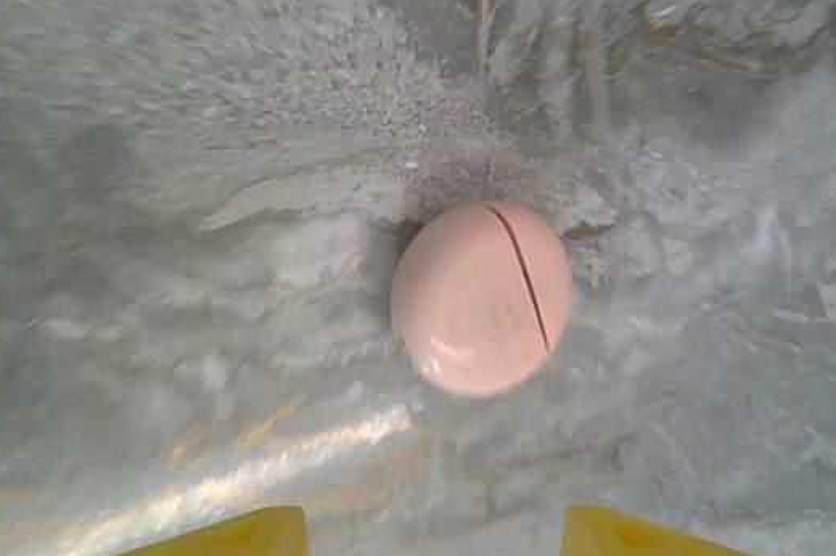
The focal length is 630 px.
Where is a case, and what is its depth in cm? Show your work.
Position in the image: (483, 299)
Endpoints: (481, 201), (481, 396)
Size in pixels = 396 − 201 = 195 px
Physical size ≈ 4.8 cm
Distance from the camera = focal length × physical size ÷ size in pixels = 630 × 4.8 ÷ 195 = 15.5 cm
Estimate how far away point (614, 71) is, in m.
0.180
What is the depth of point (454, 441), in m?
0.182
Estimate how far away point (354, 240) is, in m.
0.153
